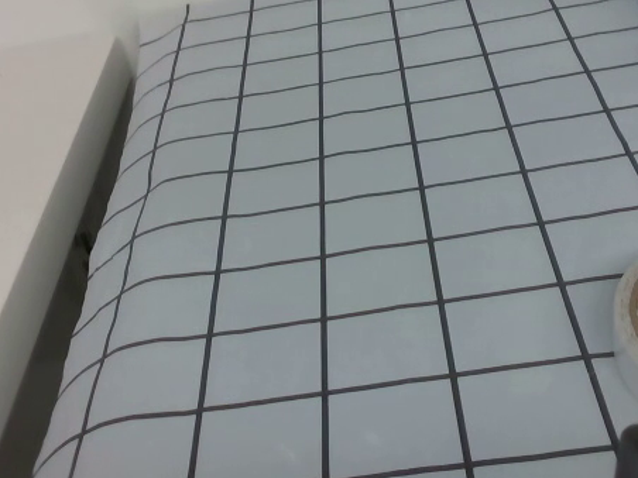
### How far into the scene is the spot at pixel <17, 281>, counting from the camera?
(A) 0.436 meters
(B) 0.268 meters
(A) 0.436 meters

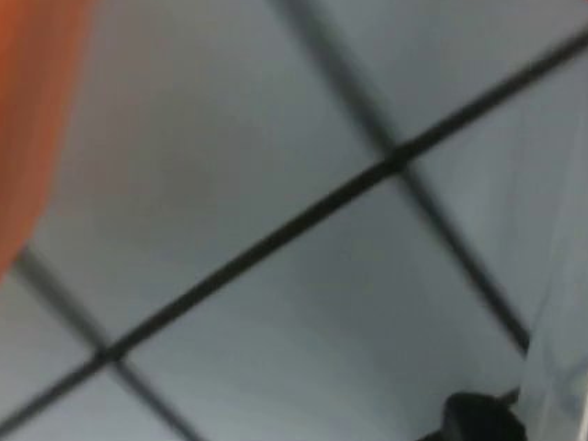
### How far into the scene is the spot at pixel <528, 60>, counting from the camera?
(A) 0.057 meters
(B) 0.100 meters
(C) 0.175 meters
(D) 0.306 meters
(B) 0.100 meters

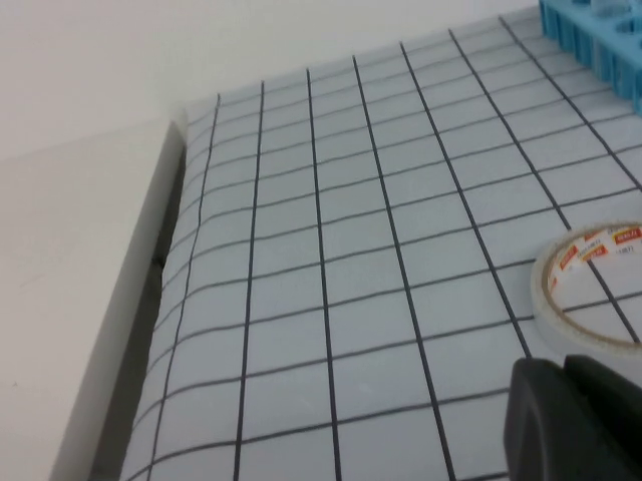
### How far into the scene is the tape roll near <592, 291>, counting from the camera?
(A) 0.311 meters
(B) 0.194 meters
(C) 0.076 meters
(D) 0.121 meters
(A) 0.311 meters

